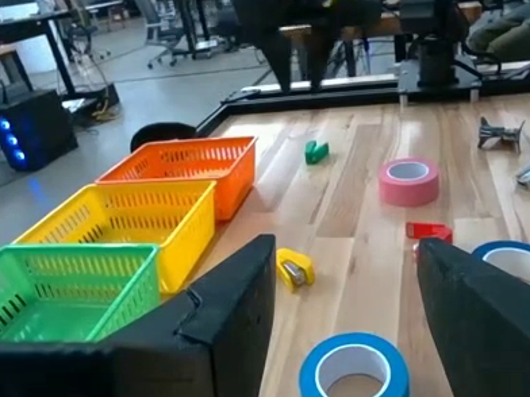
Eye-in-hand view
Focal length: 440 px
end effector lateral offset to the pink roll @ [408, 181] - right 8.8 centimeters
jaws-to-blue roll @ [354, 353] translation - right 1.7 centimeters; down 12.8 centimeters; forward 11.6 centimeters
the green basket @ [49, 292] lateral offset from jaws - left 23.3 centimeters
tool tip to the green basket @ [49, 292] along axis - 22.2 centimeters
